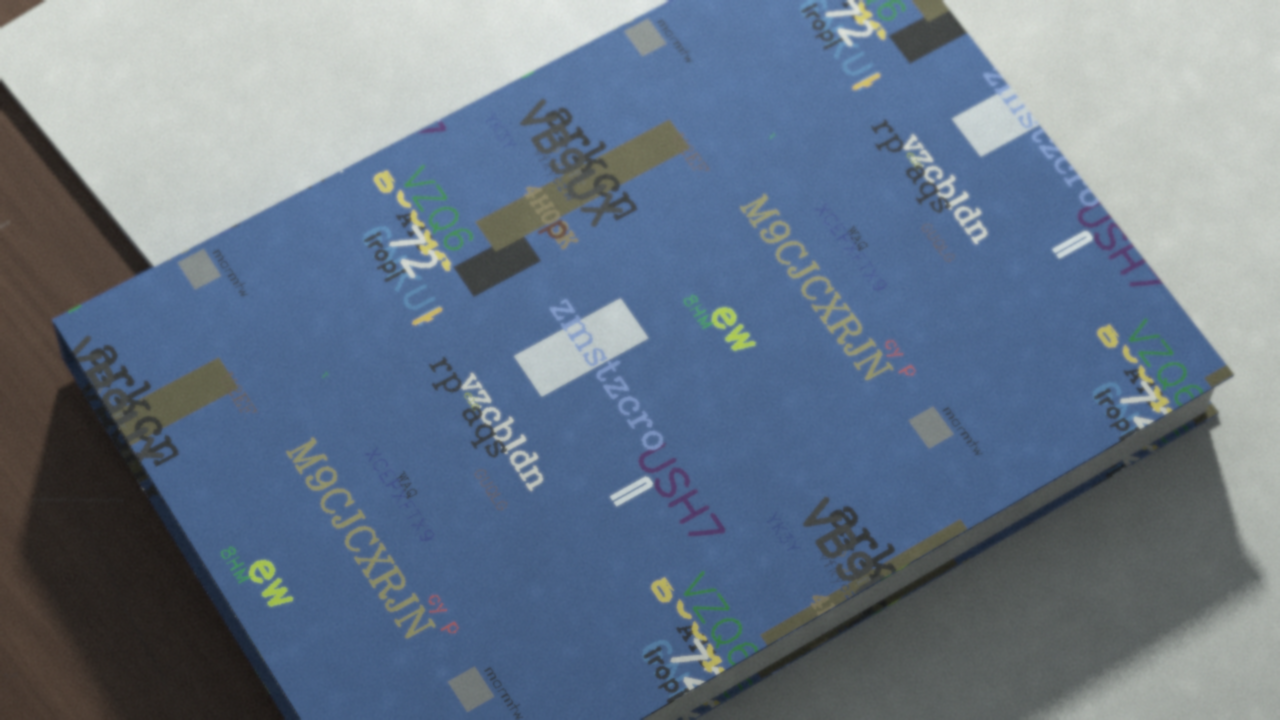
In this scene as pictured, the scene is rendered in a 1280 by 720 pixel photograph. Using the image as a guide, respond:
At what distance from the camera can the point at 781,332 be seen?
64.1cm

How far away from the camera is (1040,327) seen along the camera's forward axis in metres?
0.644

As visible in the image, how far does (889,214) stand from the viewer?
65.3 cm

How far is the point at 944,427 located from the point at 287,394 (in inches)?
4.67

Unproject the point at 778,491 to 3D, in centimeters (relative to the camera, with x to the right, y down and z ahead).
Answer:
(2.5, 2.3, 62.7)

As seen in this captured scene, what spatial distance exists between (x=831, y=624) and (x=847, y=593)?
0.53 inches

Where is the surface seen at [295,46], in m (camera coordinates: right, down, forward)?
(-0.067, -0.061, 0.686)

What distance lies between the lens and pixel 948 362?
0.640 metres

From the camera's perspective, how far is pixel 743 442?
63.1cm

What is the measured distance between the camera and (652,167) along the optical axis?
65.6 cm

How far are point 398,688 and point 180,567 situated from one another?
0.180 feet

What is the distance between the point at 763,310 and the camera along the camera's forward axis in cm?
64.3

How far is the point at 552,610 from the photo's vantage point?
0.615 m

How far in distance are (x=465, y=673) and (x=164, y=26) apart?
0.156 meters

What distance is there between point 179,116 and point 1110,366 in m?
0.185

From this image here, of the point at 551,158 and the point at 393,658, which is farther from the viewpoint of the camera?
the point at 551,158

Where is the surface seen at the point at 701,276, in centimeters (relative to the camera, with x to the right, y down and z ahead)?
(1.1, -1.5, 64.6)

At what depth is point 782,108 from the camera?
2.176 ft
